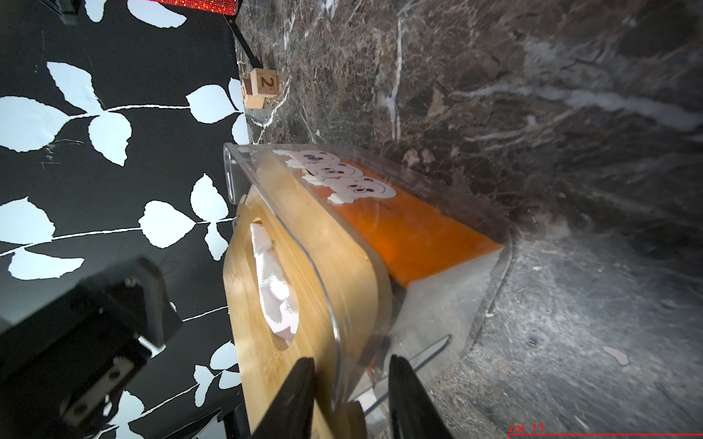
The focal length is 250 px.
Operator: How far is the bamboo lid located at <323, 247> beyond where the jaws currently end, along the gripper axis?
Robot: 22 mm
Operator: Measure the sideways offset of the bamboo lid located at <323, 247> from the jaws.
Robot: Left by 11 mm
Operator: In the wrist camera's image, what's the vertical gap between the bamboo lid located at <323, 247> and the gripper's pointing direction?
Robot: Up by 36 mm
